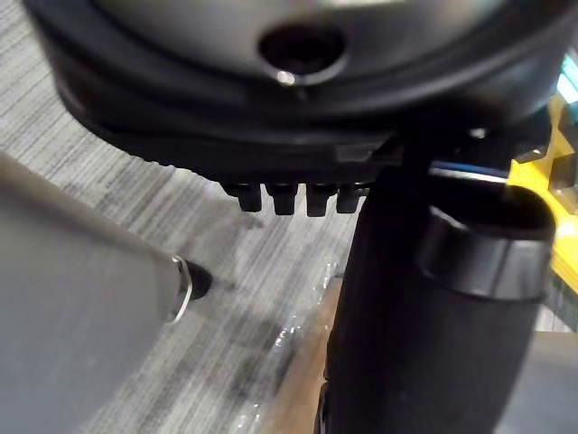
3D dist the surface at x=284, y=262 to the surface at x=237, y=155 (cm): 53.7
the surface at x=54, y=122 camera distance (cm): 47.6
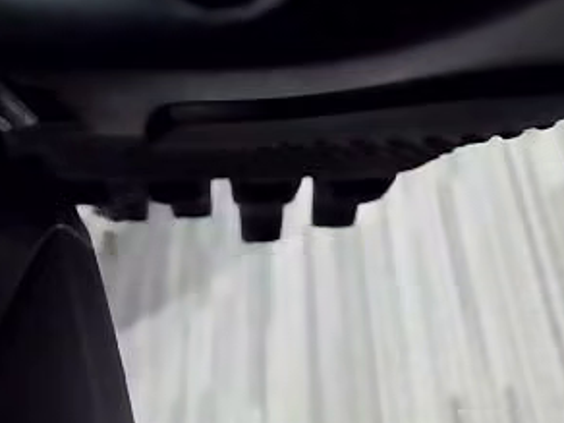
3D dist the surface at x=39, y=257 to the surface at x=481, y=58 (cm): 5.0
the surface at x=10, y=118 camera distance (cm): 5.8
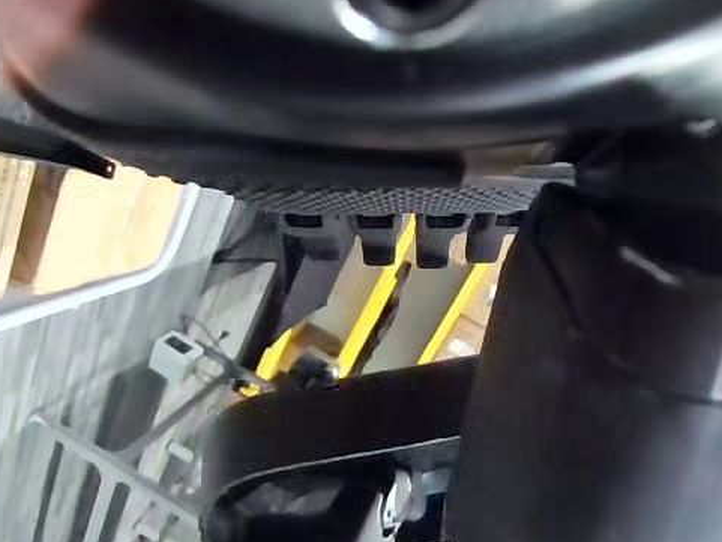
3D dist the surface at x=371, y=20 to the surface at x=231, y=65 (cm): 1.5
the surface at x=288, y=473 camera distance (cm): 13.0
